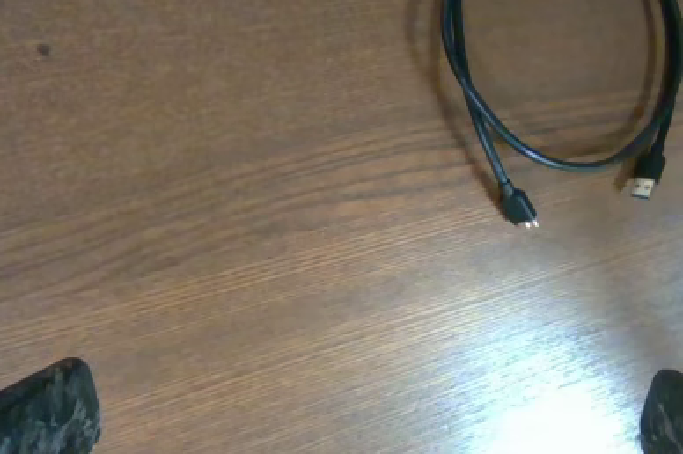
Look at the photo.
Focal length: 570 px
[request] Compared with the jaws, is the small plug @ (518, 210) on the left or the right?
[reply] right
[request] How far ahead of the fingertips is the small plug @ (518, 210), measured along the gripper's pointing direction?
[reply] 22.6 cm
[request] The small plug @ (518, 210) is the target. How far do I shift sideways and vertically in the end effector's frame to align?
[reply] right by 8.0 cm and down by 8.3 cm
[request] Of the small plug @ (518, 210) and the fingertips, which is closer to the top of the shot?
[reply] the small plug @ (518, 210)
